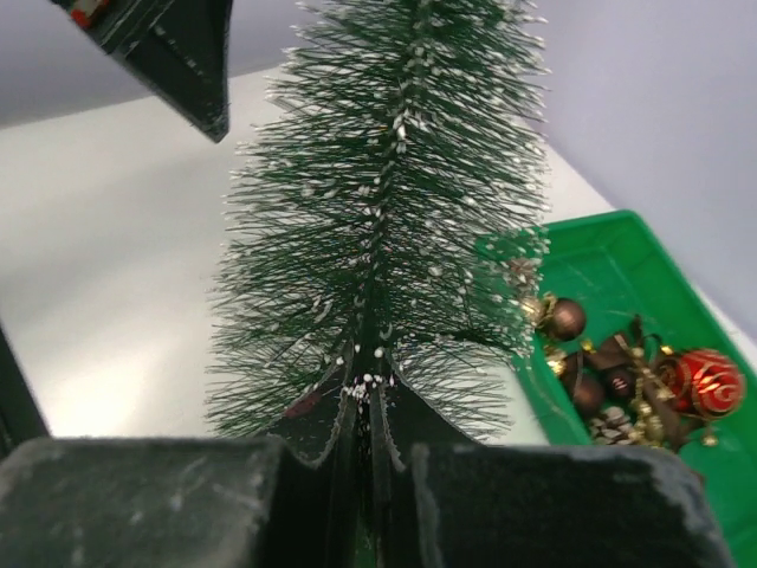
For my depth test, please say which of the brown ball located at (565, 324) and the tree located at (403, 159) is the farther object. The brown ball
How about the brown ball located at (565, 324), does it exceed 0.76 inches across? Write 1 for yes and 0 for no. 1
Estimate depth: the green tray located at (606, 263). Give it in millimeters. 598 millimeters
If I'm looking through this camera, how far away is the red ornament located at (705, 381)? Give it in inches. 18 inches
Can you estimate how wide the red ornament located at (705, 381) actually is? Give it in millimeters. 65 millimeters
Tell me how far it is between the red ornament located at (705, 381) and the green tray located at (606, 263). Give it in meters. 0.19 meters
